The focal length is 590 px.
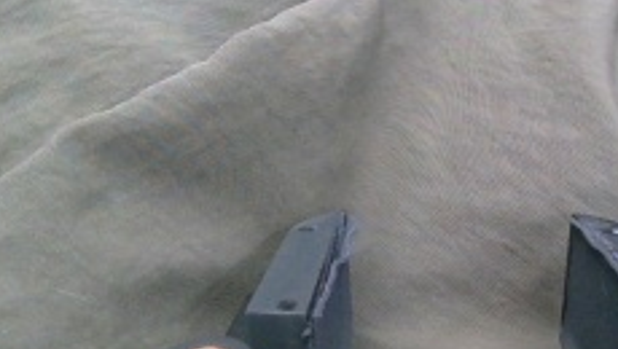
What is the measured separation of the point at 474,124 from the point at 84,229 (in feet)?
0.247

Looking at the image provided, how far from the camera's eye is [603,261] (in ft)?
0.258

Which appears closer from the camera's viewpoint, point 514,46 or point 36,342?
point 36,342

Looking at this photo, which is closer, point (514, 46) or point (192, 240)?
point (192, 240)

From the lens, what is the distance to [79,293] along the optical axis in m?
0.096

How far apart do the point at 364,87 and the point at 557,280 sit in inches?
2.16

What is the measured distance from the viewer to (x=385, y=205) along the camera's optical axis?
0.111m

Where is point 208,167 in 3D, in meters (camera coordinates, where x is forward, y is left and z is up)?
(0.105, 0.017, 0.001)

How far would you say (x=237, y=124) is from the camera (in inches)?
4.20

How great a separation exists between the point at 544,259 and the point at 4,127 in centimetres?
11.4

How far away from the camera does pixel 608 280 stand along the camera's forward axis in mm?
77

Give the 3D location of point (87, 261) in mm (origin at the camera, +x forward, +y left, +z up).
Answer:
(98, 34, -14)

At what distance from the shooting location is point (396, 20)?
0.424 feet

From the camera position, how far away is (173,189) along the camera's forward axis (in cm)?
10.4

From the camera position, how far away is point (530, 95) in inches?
4.76

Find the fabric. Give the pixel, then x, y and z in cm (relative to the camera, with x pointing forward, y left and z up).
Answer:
(458, 111), at (12.3, -3.2, 1.4)

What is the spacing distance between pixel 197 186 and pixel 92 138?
0.059ft
